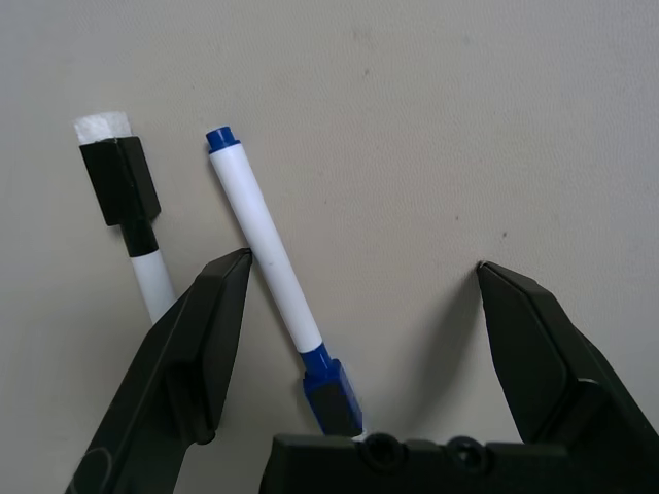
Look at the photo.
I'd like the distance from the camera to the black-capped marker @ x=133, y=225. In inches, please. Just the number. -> 5.6
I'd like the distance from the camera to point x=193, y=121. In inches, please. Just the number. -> 5.5
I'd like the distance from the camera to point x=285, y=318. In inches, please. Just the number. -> 6.1
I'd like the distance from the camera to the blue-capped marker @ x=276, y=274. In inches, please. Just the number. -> 5.9
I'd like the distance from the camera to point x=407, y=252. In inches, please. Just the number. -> 6.0
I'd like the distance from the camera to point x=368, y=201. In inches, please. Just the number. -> 5.8
